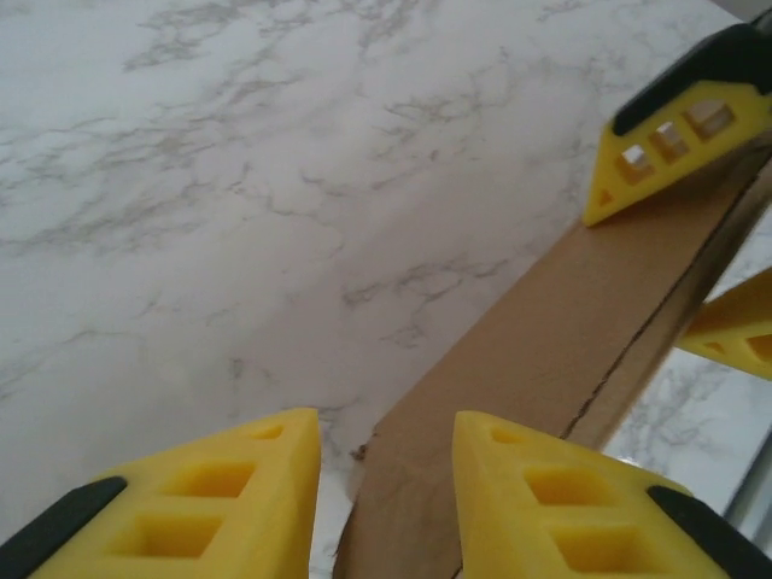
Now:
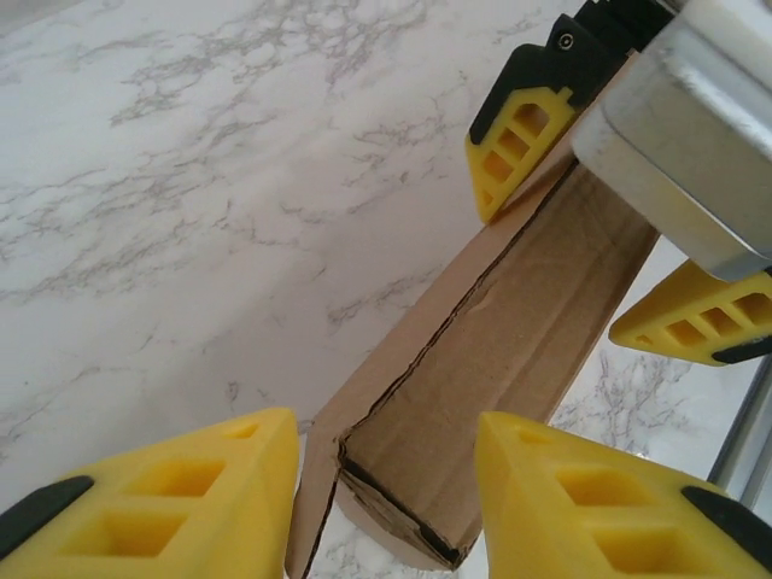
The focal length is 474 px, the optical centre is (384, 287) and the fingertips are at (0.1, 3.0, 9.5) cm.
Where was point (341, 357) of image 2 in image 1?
[354, 342]
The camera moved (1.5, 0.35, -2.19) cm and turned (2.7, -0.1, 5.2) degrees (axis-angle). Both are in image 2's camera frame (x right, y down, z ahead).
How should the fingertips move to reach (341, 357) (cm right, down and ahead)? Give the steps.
In image 1: (354, 342)
Lens distortion: small
With the camera's turn undone = (354, 342) rotated by (-2.7, 0.1, -5.2) degrees = (361, 367)
Shift in x = 361 − 341 = 20 px
Pixels from centre = 361 − 384 = -23 px
Depth = (focal length × move right − pixels from centre × move ahead) / shift = (474 × 1.5 − (-23) × (-2.19)) / 20 = (711 − 50.37) / 20 = 660.63 / 20 = 33.0 cm
Right of the camera = (x − centre x) × depth / focal length = (341 − 384) × 33.0 / 474 = -3.0 cm
Down from the camera = (y − centre y) × depth / focal length = (357 − 287) × 33.0 / 474 = 4.9 cm
Offset = (right, down, depth) − fingertips = (-3.0, 4.9, 33.0) − (0.1, 3.0, 9.5) = (-3.1, 1.9, 23.5) cm
Between the fingers? no
